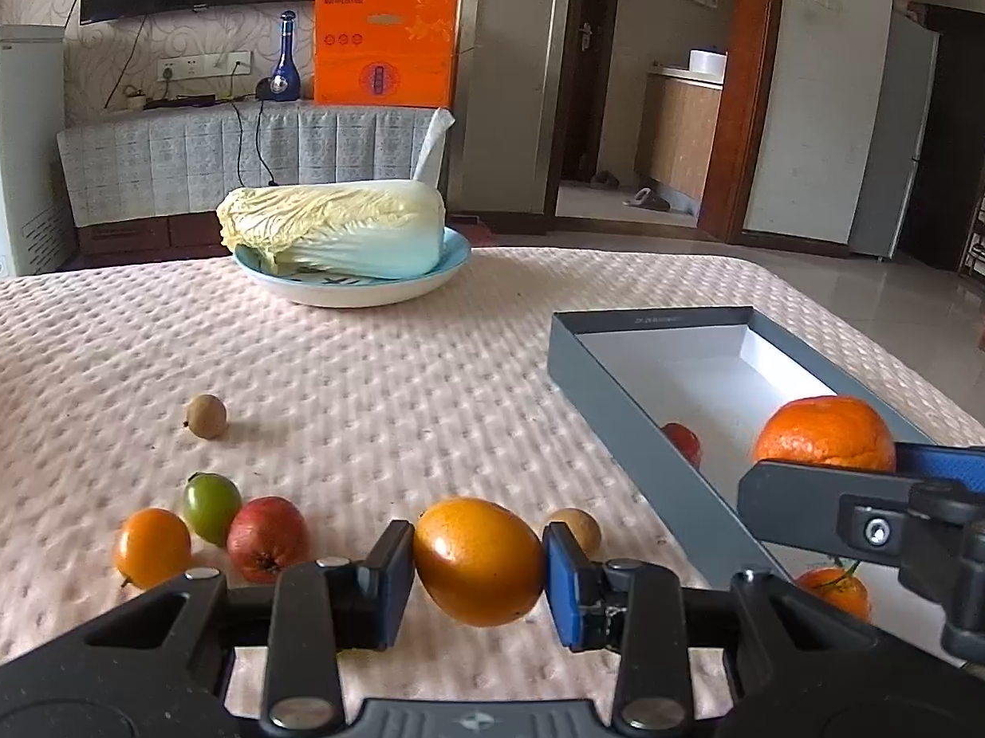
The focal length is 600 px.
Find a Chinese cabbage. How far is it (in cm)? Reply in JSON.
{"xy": [332, 229], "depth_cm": 45.2}
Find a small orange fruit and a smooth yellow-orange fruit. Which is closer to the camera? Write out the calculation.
Small orange fruit: at (151, 546), depth ≈ 20.2 cm
Smooth yellow-orange fruit: at (478, 562), depth ≈ 13.4 cm
Depths: 13.4 < 20.2
Answer: smooth yellow-orange fruit
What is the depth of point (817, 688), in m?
0.06
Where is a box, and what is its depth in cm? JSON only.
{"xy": [609, 408], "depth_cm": 31.1}
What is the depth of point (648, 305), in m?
0.51
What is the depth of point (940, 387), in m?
1.61
